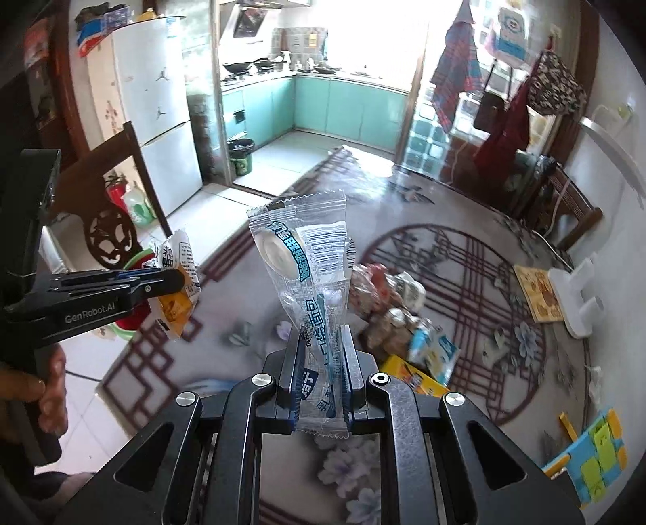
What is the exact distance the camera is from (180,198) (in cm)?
165.9

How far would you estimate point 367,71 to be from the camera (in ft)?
7.175

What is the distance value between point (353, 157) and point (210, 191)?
1539mm

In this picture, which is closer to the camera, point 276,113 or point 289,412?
point 289,412

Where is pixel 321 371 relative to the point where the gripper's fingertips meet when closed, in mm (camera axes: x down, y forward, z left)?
(6, -36, 0)

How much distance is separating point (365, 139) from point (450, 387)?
8.974 feet

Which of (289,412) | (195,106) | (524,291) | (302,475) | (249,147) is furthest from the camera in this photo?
(249,147)

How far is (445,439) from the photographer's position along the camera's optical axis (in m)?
0.051

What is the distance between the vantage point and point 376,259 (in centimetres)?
44.1

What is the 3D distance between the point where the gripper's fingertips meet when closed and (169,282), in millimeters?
125

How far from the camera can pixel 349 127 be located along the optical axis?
2.476 meters

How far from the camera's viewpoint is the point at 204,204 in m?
1.721

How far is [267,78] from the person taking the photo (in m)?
1.881

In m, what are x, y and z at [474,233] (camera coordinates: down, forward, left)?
(-0.076, 0.519, -0.383)

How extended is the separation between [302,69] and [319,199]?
311.2 centimetres

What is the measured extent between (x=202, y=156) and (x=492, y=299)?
2153 millimetres

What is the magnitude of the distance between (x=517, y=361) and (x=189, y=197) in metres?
2.133

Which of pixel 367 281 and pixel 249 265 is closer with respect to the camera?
pixel 367 281

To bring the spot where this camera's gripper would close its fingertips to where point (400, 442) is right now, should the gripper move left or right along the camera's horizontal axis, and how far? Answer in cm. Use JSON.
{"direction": "right", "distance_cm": 2.0}

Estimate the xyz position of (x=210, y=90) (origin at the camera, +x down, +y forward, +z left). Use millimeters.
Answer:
(-1218, 1296, 755)

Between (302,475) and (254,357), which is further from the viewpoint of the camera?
(254,357)

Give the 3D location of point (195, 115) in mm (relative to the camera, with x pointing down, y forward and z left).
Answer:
(-1173, 1509, 967)

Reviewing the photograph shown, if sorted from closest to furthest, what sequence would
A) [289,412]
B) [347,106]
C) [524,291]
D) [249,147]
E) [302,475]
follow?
[289,412] → [302,475] → [524,291] → [249,147] → [347,106]

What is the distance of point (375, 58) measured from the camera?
2080mm

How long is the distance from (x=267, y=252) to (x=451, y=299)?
393 millimetres

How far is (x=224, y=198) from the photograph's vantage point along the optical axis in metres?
1.770

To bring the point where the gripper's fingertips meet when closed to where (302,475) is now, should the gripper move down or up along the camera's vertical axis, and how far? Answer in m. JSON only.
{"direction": "down", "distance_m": 0.215}
